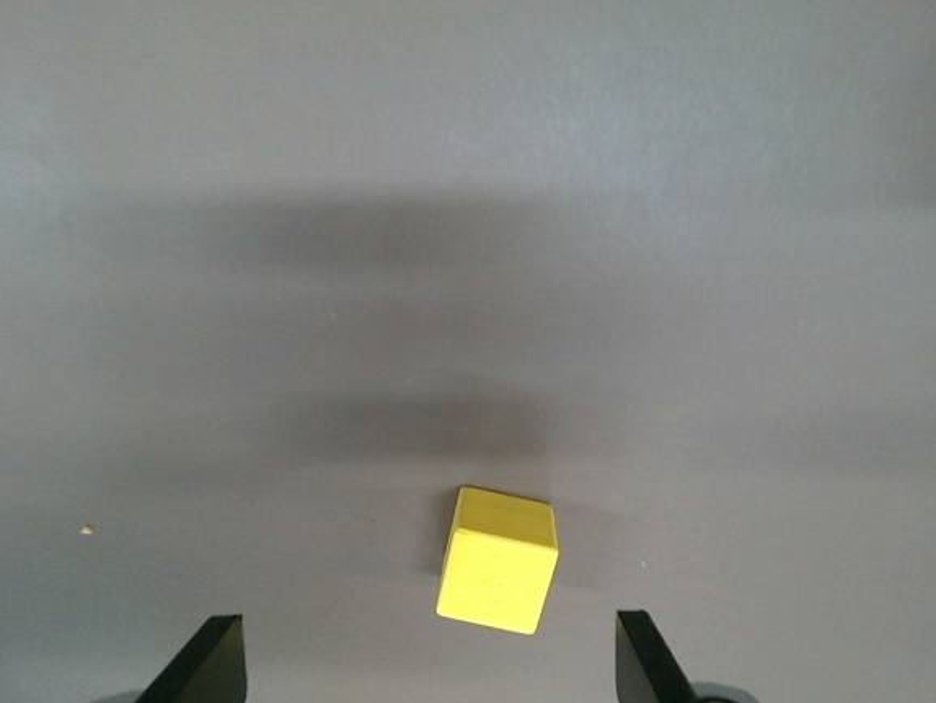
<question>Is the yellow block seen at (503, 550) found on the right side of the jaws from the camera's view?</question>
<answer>Yes.</answer>
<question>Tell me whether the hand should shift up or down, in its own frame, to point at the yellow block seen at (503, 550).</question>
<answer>Down.</answer>
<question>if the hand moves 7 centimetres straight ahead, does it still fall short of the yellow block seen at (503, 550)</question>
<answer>Yes.</answer>
